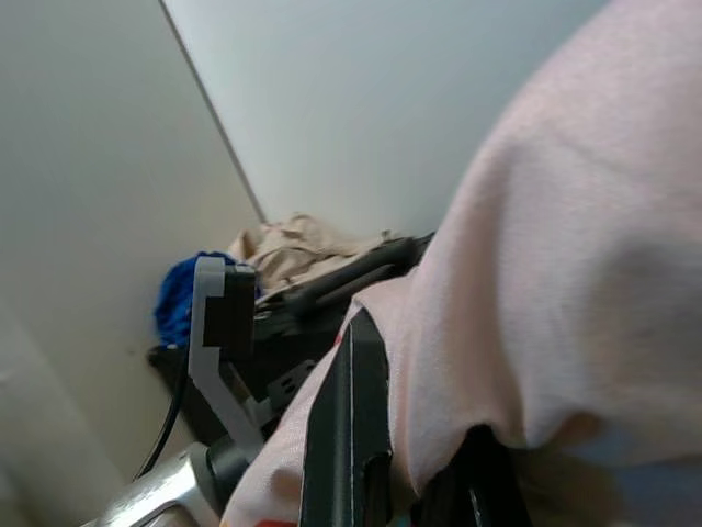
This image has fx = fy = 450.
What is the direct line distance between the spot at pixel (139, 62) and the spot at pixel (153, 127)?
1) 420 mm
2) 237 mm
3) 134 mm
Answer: 3
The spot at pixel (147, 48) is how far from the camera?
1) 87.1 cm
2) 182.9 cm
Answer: 1
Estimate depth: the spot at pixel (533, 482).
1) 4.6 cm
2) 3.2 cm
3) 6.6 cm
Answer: 3
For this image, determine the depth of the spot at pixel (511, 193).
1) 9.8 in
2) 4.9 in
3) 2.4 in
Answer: 3
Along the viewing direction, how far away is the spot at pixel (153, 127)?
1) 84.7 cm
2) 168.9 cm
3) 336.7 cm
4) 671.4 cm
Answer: 1
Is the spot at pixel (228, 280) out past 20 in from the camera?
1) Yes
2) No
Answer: 2
